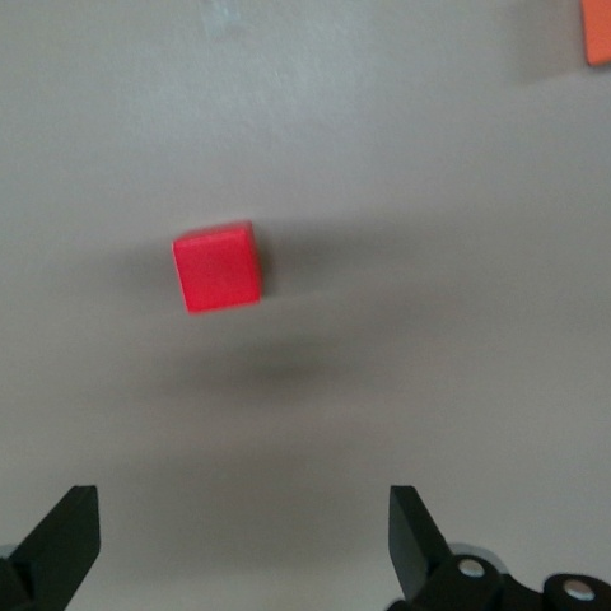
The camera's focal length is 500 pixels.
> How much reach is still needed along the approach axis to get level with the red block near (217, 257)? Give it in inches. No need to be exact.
6 inches
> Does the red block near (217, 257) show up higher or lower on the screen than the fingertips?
higher
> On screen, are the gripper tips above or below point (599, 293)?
below
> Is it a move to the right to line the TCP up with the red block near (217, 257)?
no
